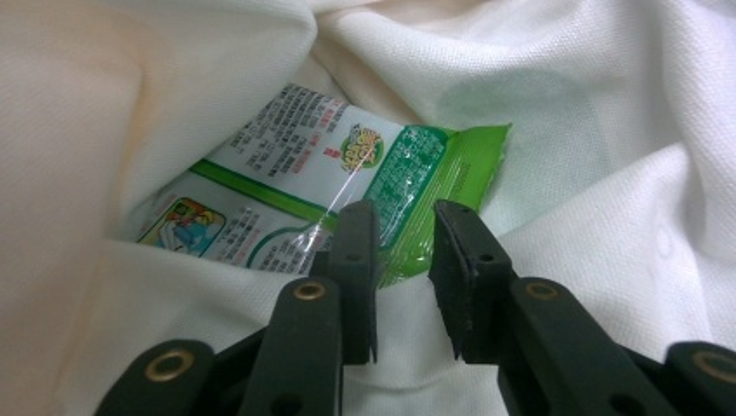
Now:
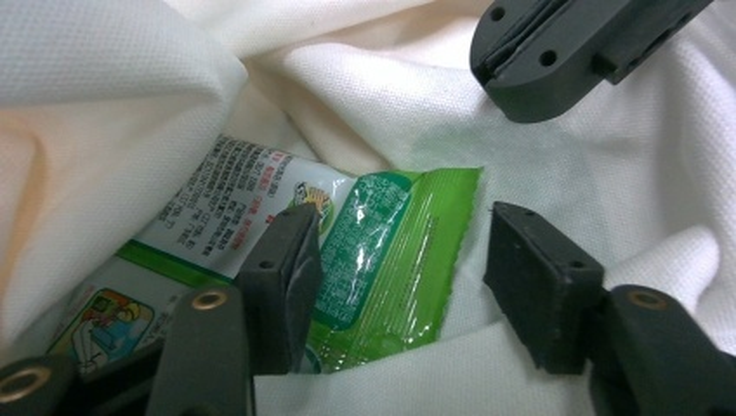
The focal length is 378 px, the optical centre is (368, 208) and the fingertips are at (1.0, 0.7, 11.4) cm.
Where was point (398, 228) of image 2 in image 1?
[434, 173]
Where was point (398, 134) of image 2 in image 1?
[424, 93]
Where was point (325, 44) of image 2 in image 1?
[368, 13]
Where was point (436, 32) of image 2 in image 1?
[461, 14]
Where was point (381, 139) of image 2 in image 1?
[410, 97]
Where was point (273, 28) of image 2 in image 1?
out of view
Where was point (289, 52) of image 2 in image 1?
[340, 17]
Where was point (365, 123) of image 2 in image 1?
[397, 83]
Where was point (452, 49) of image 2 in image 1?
[471, 25]
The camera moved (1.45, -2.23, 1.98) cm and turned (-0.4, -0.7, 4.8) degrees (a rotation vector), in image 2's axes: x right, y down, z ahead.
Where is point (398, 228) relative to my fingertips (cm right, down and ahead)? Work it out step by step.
Match in image 1: (434, 173)
Lens distortion: small
Corrected for the turn = (434, 173) rotated by (0.4, 0.7, -4.8) degrees = (436, 165)
Parallax in y = 165 − 228 = -63 px
Pixels from centre = 165 − 208 = -43 px
Depth = (focal length × move down − pixels from centre × move ahead) ÷ parallax = (378 × (-2.23) − (-43) × 1.98) ÷ (-63) = (-842.94 − (-85.14)) ÷ (-63) = -757.8 ÷ (-63) = 12.0 cm
Right of the camera = (x − centre x) × depth ÷ focal length = (398 − 368) × 12.0 ÷ 378 = 1.0 cm
Down from the camera = (y − centre y) × depth ÷ focal length = (228 − 208) × 12.0 ÷ 378 = 0.6 cm
From the fingertips = (right, down, depth) − fingertips = (1.0, 0.6, 12.0) − (1.0, 0.7, 11.4) = (0.0, -0.1, 0.6) cm
Is that point where the fingertips would close? maybe
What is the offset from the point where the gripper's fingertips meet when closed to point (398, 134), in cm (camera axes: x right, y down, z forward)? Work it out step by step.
Match in image 1: (424, 93)
Lens distortion: small
Corrected for the turn = (424, 93) rotated by (0.4, 0.7, -4.8) degrees = (419, 85)
Parallax in y = 85 − 134 = -49 px
Pixels from centre = 85 − 208 = -123 px
Depth = (focal length × move down − pixels from centre × move ahead) ÷ parallax = (378 × (-2.23) − (-123) × 1.98) ÷ (-49) = (-842.94 − (-243.54)) ÷ (-49) = -599.4 ÷ (-49) = 12.2 cm
Right of the camera = (x − centre x) × depth ÷ focal length = (398 − 368) × 12.2 ÷ 378 = 1.0 cm
Down from the camera = (y − centre y) × depth ÷ focal length = (134 − 208) × 12.2 ÷ 378 = -2.4 cm
From the fingertips = (right, down, depth) − fingertips = (1.0, -2.4, 12.2) − (1.0, 0.7, 11.4) = (0.0, -3.1, 0.8) cm
Is that point where the fingertips would close? no
